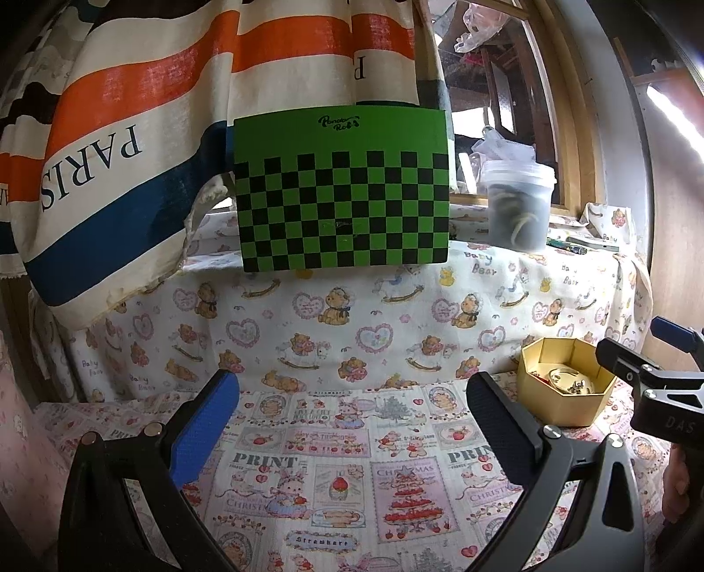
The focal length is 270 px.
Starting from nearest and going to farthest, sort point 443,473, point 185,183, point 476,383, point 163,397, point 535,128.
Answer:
1. point 476,383
2. point 443,473
3. point 185,183
4. point 163,397
5. point 535,128

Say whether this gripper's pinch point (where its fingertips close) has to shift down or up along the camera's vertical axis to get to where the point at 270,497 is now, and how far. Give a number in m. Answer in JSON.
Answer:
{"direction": "down", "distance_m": 0.108}

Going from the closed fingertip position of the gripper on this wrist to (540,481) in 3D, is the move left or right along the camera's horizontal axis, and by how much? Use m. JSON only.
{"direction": "right", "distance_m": 0.046}

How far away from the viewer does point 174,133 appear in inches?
7.53

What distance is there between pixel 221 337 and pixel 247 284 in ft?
0.217

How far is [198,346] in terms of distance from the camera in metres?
0.255

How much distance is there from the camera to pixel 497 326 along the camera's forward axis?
26.0 cm

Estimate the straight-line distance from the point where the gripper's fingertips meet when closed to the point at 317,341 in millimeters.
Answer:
131

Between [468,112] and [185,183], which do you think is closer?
[185,183]

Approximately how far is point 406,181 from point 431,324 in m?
0.139

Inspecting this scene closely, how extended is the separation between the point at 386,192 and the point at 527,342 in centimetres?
24.1

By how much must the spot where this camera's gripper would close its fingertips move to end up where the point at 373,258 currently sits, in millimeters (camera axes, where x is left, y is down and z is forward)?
(-19, -63, 83)

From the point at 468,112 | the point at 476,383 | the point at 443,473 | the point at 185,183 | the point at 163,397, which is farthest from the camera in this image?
the point at 468,112

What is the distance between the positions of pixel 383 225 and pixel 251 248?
10.7 centimetres

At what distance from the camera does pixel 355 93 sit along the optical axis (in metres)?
0.267

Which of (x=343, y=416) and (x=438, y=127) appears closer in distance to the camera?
(x=438, y=127)

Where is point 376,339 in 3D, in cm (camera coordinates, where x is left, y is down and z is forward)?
(-2.6, 4.4, 26.0)

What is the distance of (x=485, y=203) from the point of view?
13.97 inches

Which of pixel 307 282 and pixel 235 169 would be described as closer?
pixel 235 169

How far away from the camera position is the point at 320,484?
6.26 inches

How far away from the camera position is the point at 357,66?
24.5 centimetres

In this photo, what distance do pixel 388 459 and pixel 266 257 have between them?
7.44 inches

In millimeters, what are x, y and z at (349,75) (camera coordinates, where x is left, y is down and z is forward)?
(1, -267, 252)

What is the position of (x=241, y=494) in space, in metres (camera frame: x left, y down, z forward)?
(0.078, 0.144, 0.144)

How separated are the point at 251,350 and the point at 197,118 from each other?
0.241 metres

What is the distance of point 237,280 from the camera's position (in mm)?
236

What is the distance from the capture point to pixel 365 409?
243mm
